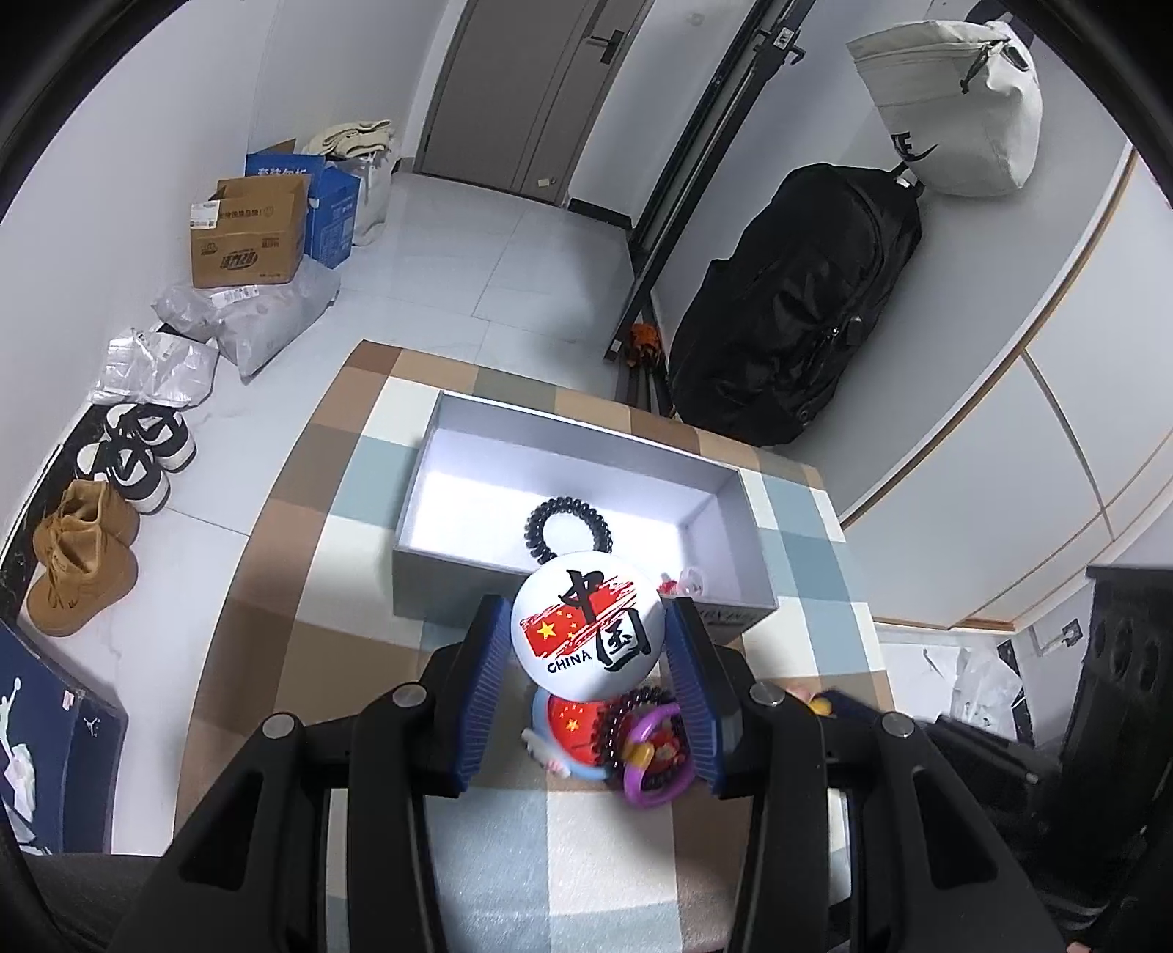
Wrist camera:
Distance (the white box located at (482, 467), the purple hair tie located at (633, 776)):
18 cm
